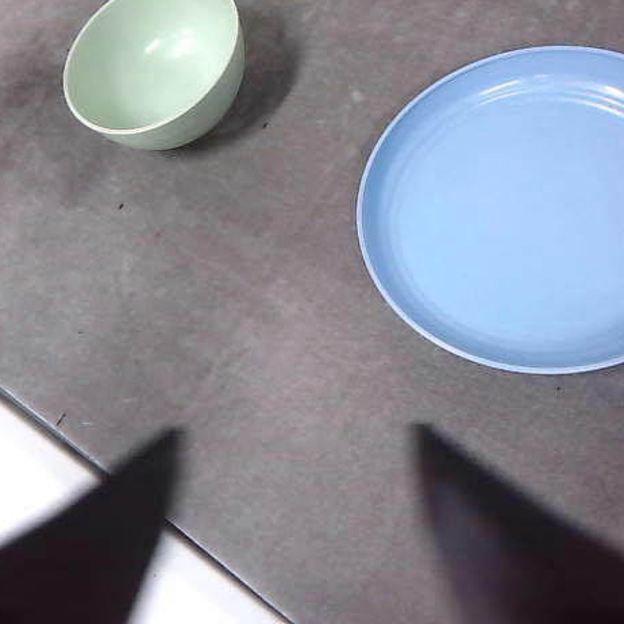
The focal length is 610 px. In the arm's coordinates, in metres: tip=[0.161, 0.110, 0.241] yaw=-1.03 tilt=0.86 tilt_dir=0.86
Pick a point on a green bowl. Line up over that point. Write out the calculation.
Green bowl: at (156, 62)
Where the gripper would land: (437, 530)
Offset right in the image ≈ -0.186 m
Offset up in the image ≈ 0.346 m
Image right, in the arm's axes = (cos(yaw), sin(yaw)) = (cos(-1.03), sin(-1.03)) = (0.515, -0.857)
Image up, in the arm's axes = (-sin(yaw), cos(yaw)) = (0.857, 0.515)
Move = offset right * image right + offset up * image up = -0.186 * (0.515, -0.857) + 0.346 * (0.857, 0.515) = (0.201, 0.338) m
Goal = tip + move = (0.161, 0.110) + (0.201, 0.338) = (0.362, 0.448) m
Distance to move = sqrt(0.201^2 + 0.338^2) = 0.393 m
Already lined up (within 0.02 m)? 0.393 >= 0.02, so no
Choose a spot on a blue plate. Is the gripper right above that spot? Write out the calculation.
Blue plate: at (536, 219)
Where the gripper would land: (437, 530)
Offset right in the image ≈ 0.071 m
Offset up in the image ≈ 0.167 m
Image right, in the arm's axes = (cos(yaw), sin(yaw)) = (cos(-1.03), sin(-1.03)) = (0.515, -0.857)
Image up, in the arm's axes = (-sin(yaw), cos(yaw)) = (0.857, 0.515)
Move = offset right * image right + offset up * image up = 0.071 * (0.515, -0.857) + 0.167 * (0.857, 0.515) = (0.180, 0.025) m
Goal = tip + move = (0.161, 0.110) + (0.180, 0.025) = (0.341, 0.135) m
Distance to move = sqrt(0.180^2 + 0.025^2) = 0.182 m
Lined up (within 0.02 m)? 0.182 >= 0.02, so no
